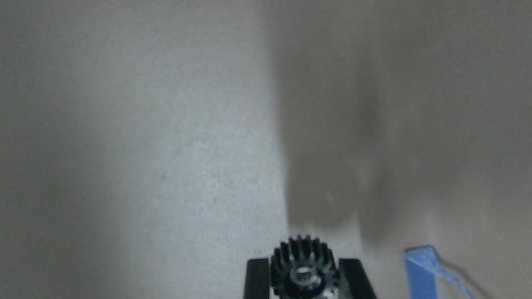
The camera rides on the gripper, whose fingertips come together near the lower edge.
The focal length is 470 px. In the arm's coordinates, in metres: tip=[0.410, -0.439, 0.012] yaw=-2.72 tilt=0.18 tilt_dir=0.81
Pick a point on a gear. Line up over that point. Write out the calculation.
Gear: pixel (303, 268)
Where the gripper would land: (303, 288)
Gap right in the image ≈ 0.000 m
Gap up in the image ≈ 0.010 m
Image right, in the arm's axes = (cos(yaw), sin(yaw)) = (cos(-2.72), sin(-2.72)) = (-0.912, -0.409)
Image up, in the arm's axes = (-sin(yaw), cos(yaw)) = (0.409, -0.912)
Move = gap right × image right + gap up × image up = 0.000 × (-0.912, -0.409) + 0.010 × (0.409, -0.912) = (0.004, -0.009) m
Target = tip + move = (0.410, -0.439) + (0.004, -0.009) = (0.414, -0.448) m
Length of the move = √(0.004² + (-0.009)²) = 0.010 m
Lined up already (within 0.02 m)? 0.010 < 0.02, so yes
